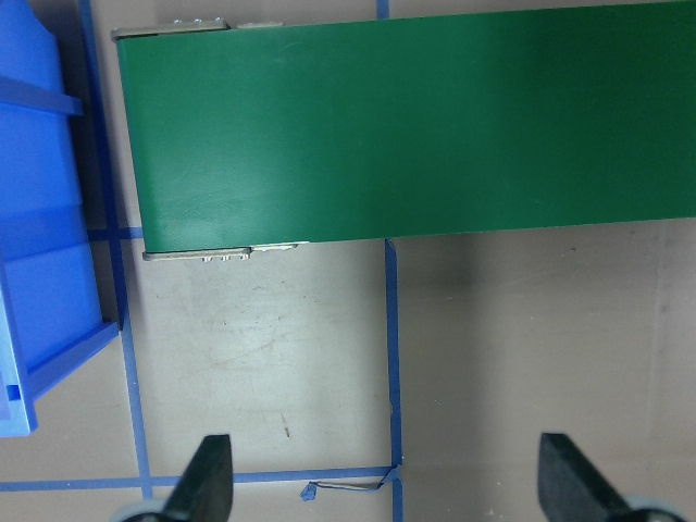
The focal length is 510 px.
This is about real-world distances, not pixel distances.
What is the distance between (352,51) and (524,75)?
0.406 ft

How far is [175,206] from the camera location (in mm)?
374

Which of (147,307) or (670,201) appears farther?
(147,307)

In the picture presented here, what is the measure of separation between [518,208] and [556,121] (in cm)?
6.7

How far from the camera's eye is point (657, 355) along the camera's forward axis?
47.4cm

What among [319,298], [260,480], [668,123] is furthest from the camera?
[260,480]

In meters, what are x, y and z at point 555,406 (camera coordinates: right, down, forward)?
(0.189, 0.138, 0.483)

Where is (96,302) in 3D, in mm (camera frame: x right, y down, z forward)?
(-230, 37, 447)

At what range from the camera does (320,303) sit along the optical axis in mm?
458

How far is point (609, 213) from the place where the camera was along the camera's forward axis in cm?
37.8

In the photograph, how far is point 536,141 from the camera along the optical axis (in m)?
0.370

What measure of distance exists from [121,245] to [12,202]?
0.359 ft

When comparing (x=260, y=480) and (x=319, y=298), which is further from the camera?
(x=260, y=480)

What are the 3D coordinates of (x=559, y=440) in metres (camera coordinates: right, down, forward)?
(0.055, 0.049, 0.137)

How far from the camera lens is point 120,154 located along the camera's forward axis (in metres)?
0.429

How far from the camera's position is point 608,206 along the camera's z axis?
377 millimetres

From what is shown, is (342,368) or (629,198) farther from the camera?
(342,368)

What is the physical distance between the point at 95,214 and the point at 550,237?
1.307 feet

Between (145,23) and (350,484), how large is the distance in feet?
1.461

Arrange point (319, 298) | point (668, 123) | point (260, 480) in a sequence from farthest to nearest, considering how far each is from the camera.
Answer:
point (260, 480), point (319, 298), point (668, 123)

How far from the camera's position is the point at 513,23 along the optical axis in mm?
356

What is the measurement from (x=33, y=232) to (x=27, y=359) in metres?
0.090

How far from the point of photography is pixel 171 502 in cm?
11.1
